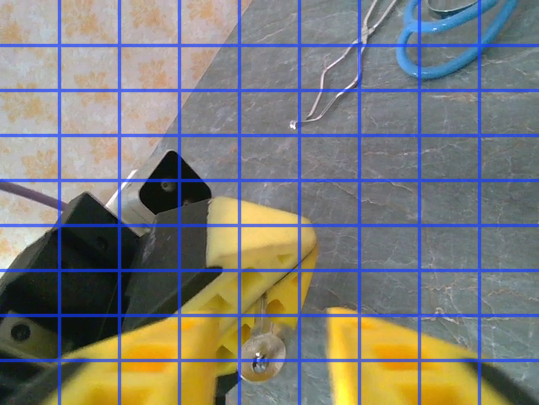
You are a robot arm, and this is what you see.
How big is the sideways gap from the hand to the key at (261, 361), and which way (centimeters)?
0.4 to the left
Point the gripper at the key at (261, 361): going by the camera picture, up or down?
down
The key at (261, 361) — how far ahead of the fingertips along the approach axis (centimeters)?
1.1
